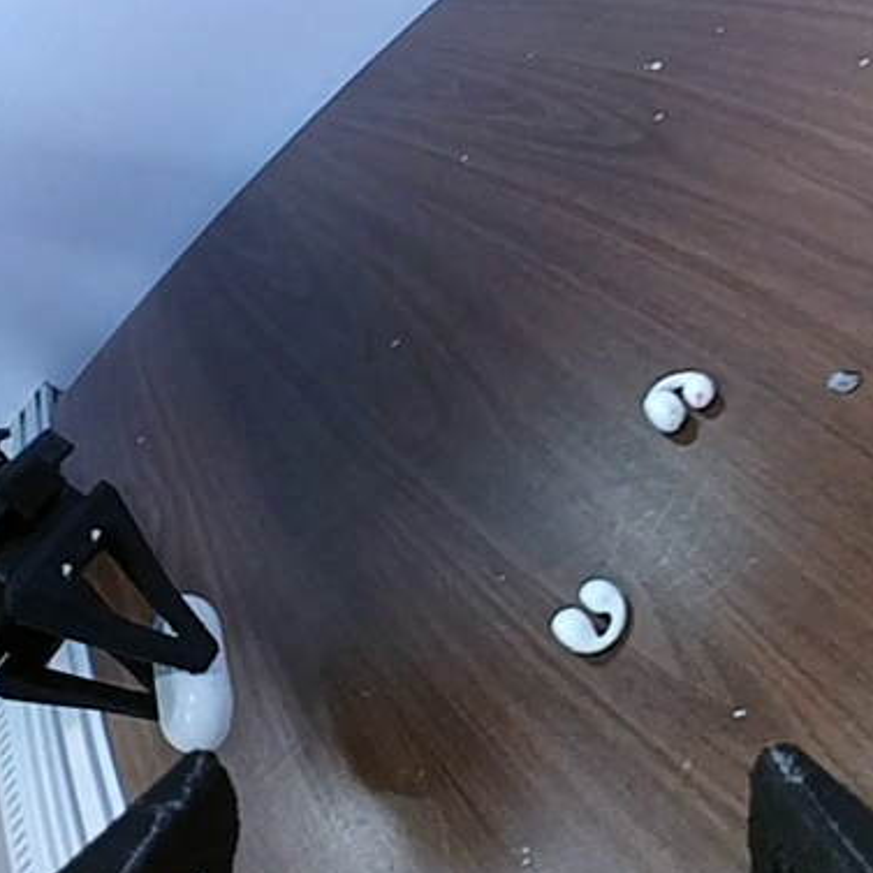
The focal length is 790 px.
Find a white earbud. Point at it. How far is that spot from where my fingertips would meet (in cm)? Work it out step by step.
Where the fingertips would meet: pixel (491, 799), depth: about 9.2 cm
White earbud: pixel (573, 628), depth: about 27.4 cm
Ahead = object depth - fingertip depth = 27.4 - 9.2 = 18.2 cm
Right of the fingertips: about 3.3 cm
Down from the fingertips: about 3.6 cm
Distance = sqrt(ahead^2 + right^2 + down^2) = sqrt(18.2^2 + 3.3^2 + 3.6^2) = 18.8 cm
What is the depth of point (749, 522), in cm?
27.1
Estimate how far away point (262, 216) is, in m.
0.653
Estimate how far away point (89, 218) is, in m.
0.704
